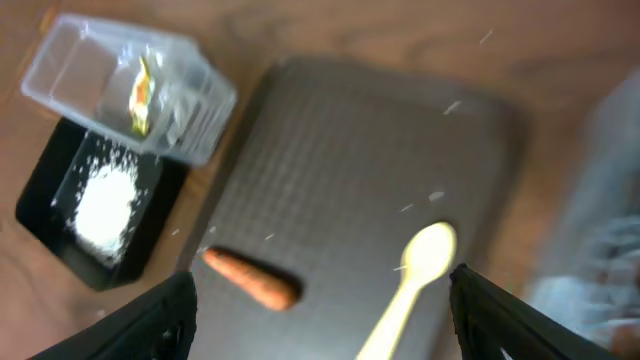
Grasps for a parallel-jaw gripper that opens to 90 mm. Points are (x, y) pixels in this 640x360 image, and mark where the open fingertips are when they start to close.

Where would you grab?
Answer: [[240, 293], [257, 255]]

